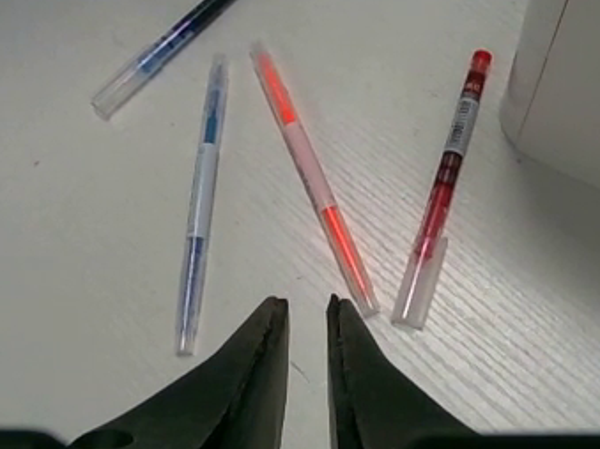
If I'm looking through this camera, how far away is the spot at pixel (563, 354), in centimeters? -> Around 29.2 cm
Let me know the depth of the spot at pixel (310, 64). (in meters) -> Around 0.359 m
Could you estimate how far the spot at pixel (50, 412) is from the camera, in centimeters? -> Around 31.5 cm
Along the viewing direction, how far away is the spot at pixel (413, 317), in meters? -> Around 0.304 m
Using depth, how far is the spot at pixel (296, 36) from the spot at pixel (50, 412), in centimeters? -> Around 22.0 cm
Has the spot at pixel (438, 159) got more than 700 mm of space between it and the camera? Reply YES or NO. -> NO
